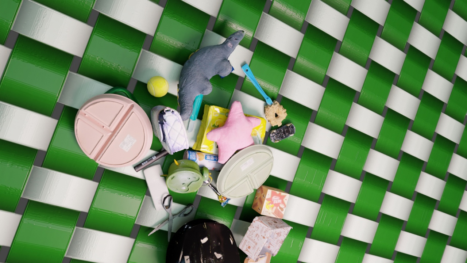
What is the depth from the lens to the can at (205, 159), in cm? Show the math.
Edges: (183, 157), (223, 164)
Actual span across the view ≈ 13.8 cm
Apparent span = √((223 - 183)² + (164 - 157)²) = 41 px
Focal length ≈ 330 px
Depth = focal length · actual span / apparent span = 330 · 13.8 / 41 = 111.1 cm
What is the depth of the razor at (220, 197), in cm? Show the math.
Edges: (204, 181), (227, 204)
Actual span across the view ≈ 11.1 cm
Apparent span = √((227 - 204)² + (204 - 181)²) = 33 px
Depth = focal length · actual span / apparent span = 330 · 11.1 / 33 = 111.0 cm
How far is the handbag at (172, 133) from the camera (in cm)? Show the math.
Edges: (159, 105), (177, 151)
Actual span across the view ≈ 14.8 cm
Apparent span = √((177 - 159)² + (151 - 105)²) = 49 px
Depth = focal length · actual span / apparent span = 330 · 14.8 / 49 = 99.7 cm
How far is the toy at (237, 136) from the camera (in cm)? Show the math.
Edges: (257, 117), (219, 163)
Actual span across the view ≈ 19.0 cm
Apparent span = √((257 - 219)² + (163 - 117)²) = 60 px
Depth = focal length · actual span / apparent span = 330 · 19.0 / 60 = 104.5 cm
